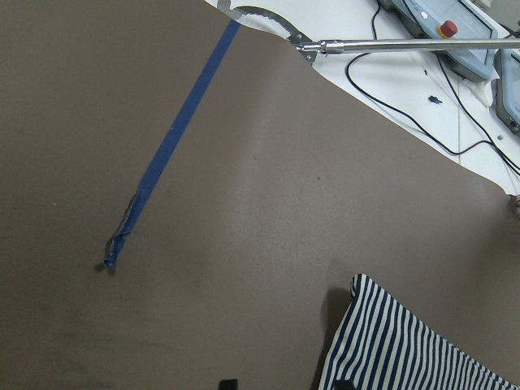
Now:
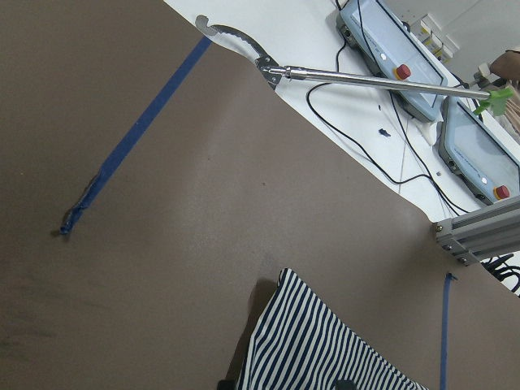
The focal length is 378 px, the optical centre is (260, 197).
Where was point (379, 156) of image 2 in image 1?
[433, 126]
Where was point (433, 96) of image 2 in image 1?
[484, 51]
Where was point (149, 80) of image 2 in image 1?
[178, 78]
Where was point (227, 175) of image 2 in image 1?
[278, 173]
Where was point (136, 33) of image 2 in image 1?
[158, 27]
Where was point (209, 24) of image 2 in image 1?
[232, 7]
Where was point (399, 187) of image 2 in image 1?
[458, 158]
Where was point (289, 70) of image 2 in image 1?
[324, 44]
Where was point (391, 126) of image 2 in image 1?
[441, 91]
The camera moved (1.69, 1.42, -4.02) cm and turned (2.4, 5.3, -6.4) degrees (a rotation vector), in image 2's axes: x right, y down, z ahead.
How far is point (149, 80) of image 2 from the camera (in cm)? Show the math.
In image 1: (178, 78)
Lens distortion: small
With the camera's turn undone = (178, 78) rotated by (-2.4, -5.3, 6.4) degrees = (155, 82)
Shift in x = 155 − 149 = 6 px, too small to triangulate
Depth by eye ≈ 33.4 cm
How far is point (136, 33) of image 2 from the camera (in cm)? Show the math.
In image 1: (158, 27)
Lens distortion: small
With the camera's turn undone = (158, 27) rotated by (-2.4, -5.3, 6.4) degrees = (141, 29)
Shift in x = 141 − 136 = 5 px, too small to triangulate
Depth by eye ≈ 34.6 cm
